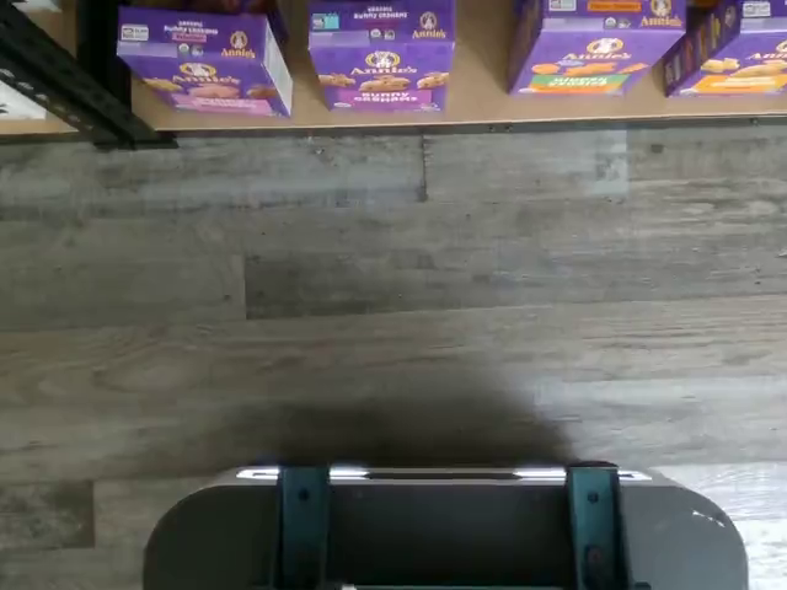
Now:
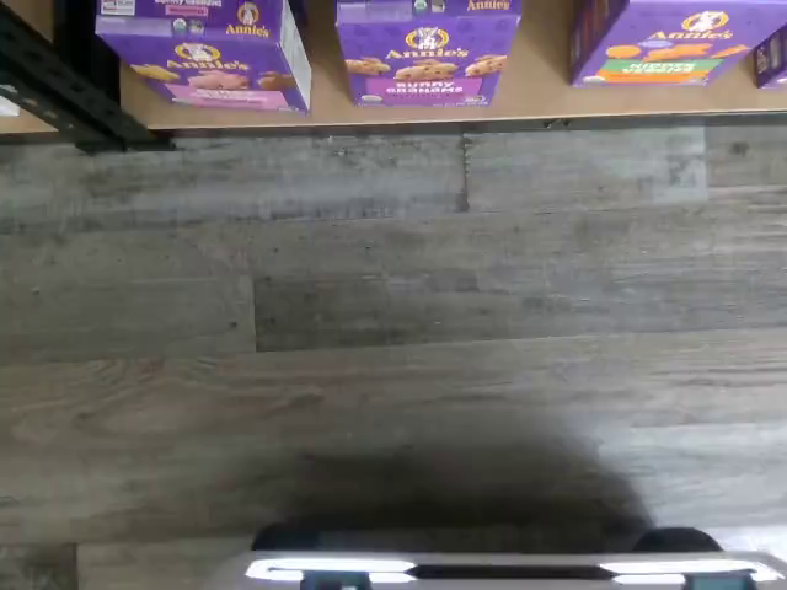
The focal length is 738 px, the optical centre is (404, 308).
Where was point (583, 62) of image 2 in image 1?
[516, 77]
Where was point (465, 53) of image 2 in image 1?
[414, 70]
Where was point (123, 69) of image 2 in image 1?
[134, 80]
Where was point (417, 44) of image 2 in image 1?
[375, 64]
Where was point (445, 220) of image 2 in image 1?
[407, 208]
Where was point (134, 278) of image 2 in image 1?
[142, 257]
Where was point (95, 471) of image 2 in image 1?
[109, 420]
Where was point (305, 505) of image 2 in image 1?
[288, 449]
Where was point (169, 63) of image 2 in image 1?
[174, 77]
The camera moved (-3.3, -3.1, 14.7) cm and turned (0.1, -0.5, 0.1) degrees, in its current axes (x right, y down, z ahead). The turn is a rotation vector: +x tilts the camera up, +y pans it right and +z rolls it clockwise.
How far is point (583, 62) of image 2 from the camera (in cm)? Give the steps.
Same point in image 1: (516, 77)
Lens distortion: small
With the camera's turn undone = (516, 77) rotated by (-0.1, 0.5, -0.1) degrees = (522, 78)
Shift in x = 522 - 583 = -61 px
Pixels from centre = 522 - 404 = 118 px
Depth = (focal length × move right - pixels from centre × move ahead) / shift = (738 × (-3.3) - 118 × 14.7) / (-61) = (-2435.4 - 1734.6) / (-61) = -4170 / (-61) = 68.4 cm
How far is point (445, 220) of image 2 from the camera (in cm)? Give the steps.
Same point in image 1: (407, 208)
Lens distortion: small
With the camera's turn undone = (407, 208) rotated by (-0.1, 0.5, -0.1) degrees = (413, 209)
Shift in x = 413 - 445 = -32 px
Pixels from centre = 413 - 404 = 9 px
Depth = (focal length × move right - pixels from centre × move ahead) / shift = (738 × (-3.3) - 9 × 14.7) / (-32) = (-2435.4 - 132.3) / (-32) = -2567.7 / (-32) = 80.2 cm
